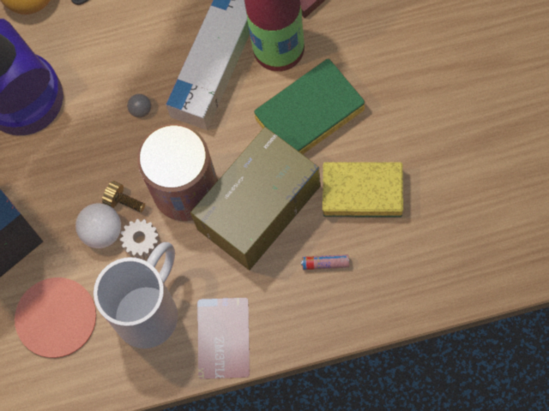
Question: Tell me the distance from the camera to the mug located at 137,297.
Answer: Approximately 5 feet.

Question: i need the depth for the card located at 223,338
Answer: It's about 5 feet away.

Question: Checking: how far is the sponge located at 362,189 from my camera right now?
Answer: Its depth is about 5 feet.

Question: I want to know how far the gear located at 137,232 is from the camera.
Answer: It's roughly 5 feet from the lens.

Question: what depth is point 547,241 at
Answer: Close to 5 feet.

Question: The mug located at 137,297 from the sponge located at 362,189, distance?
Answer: Around 1 foot, point to point.

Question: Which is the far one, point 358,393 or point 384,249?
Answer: Point 358,393, it's more distant.

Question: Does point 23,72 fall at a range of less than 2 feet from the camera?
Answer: no

